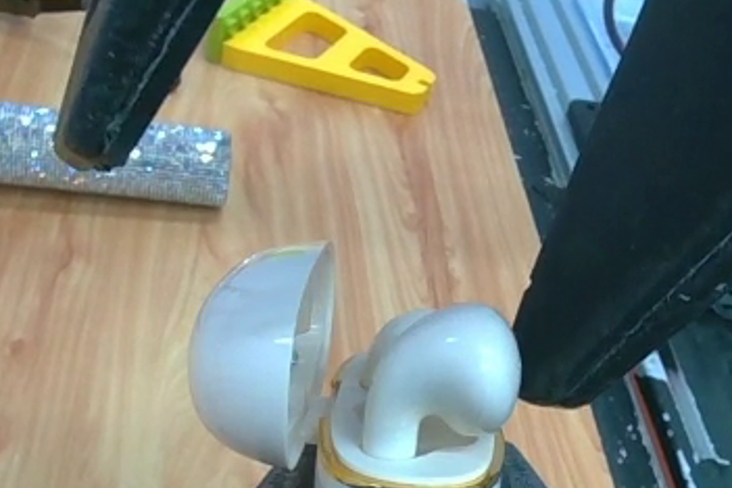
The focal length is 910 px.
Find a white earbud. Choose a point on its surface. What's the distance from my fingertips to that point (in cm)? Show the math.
Where the fingertips would meet: pixel (406, 450), depth ≈ 14.9 cm
White earbud: pixel (445, 357), depth ≈ 9.6 cm
Forward = object depth - fingertip depth = 9.6 - 14.9 = -5.3 cm
Right of the fingertips ≈ 0.5 cm
Down from the fingertips ≈ -1.6 cm
Total distance = √(forward² + right² + down²) = √((-5.3)² + 0.5² + (-1.6)²) = 5.6 cm
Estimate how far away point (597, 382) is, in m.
0.11
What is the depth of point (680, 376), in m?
0.47
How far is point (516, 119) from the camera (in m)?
0.63
